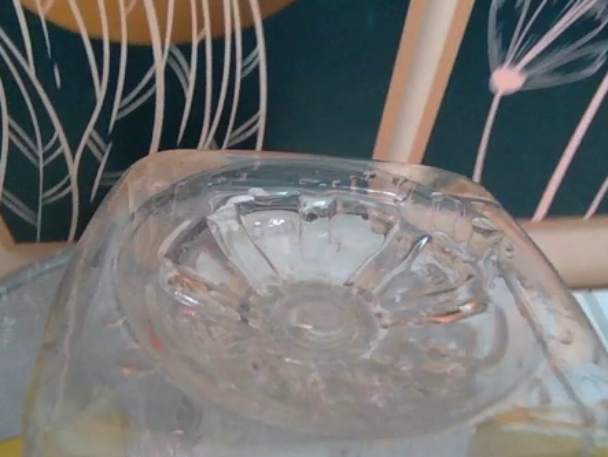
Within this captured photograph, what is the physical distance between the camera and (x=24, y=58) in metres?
0.34

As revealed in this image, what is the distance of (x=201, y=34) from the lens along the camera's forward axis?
34.6 cm

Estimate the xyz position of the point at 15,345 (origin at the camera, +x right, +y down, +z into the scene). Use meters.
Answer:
(-0.142, 0.057, 0.261)

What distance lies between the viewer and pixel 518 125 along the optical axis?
17.49 inches

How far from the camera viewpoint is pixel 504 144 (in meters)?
0.46

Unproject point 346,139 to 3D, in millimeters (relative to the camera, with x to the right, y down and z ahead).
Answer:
(33, -70, 431)

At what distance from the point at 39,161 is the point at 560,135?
0.42 m

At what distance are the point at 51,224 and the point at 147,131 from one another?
13.5 centimetres

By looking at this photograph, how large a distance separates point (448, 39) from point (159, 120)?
0.688 ft

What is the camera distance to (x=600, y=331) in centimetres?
59.9

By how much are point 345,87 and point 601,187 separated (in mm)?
291

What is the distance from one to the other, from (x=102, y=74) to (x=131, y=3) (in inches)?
2.19

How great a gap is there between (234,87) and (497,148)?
0.754 ft

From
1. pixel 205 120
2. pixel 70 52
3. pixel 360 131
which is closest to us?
pixel 70 52

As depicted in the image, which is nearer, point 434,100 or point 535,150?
point 434,100

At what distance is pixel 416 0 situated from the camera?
34.9cm

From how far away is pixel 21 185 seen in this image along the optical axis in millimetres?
421

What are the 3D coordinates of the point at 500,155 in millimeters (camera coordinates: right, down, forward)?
(168, -62, 468)

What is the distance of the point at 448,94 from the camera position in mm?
410

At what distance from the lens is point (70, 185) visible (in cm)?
42.8

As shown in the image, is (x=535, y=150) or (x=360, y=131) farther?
(x=535, y=150)

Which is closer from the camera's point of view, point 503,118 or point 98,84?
point 98,84

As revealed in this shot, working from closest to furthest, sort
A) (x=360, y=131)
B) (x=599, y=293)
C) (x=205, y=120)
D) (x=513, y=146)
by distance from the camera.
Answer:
(x=205, y=120) → (x=360, y=131) → (x=513, y=146) → (x=599, y=293)
